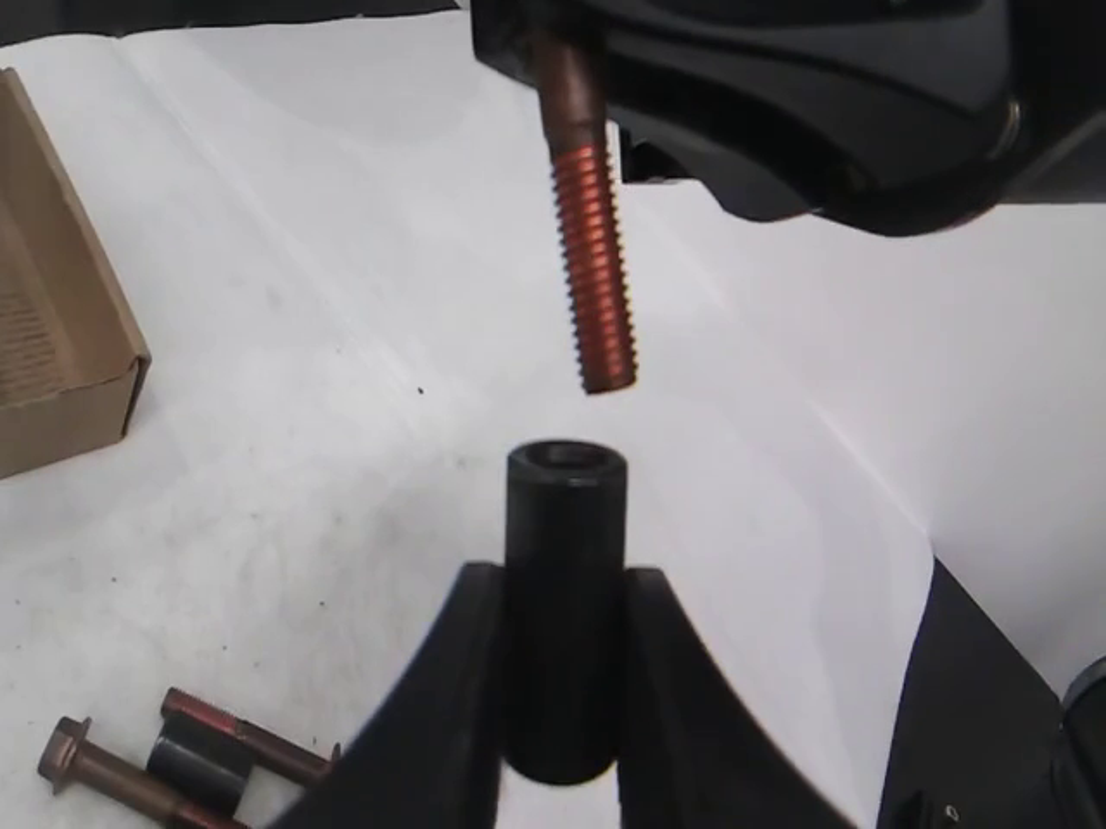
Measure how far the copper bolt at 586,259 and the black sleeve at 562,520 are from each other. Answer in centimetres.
3.2 cm
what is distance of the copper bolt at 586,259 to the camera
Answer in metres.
0.104 m
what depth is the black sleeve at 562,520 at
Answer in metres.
0.098 m
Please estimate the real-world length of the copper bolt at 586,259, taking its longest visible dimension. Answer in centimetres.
4.1 cm
